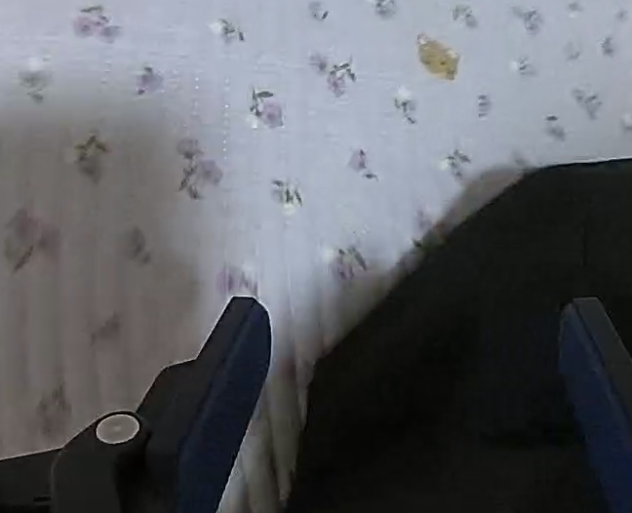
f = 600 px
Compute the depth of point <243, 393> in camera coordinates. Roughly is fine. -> Estimated at 103 millimeters.
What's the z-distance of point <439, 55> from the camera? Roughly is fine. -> Looks like 222 millimeters.
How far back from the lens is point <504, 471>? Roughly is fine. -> Close to 158 millimeters.
